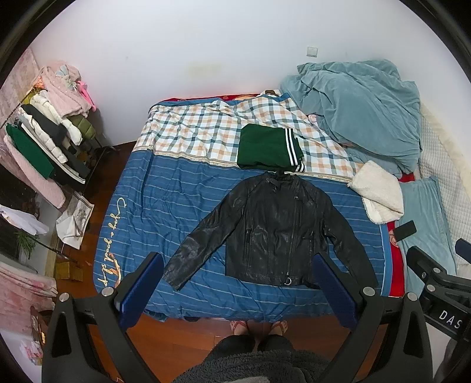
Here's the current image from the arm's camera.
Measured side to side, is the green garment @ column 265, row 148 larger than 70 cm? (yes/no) no
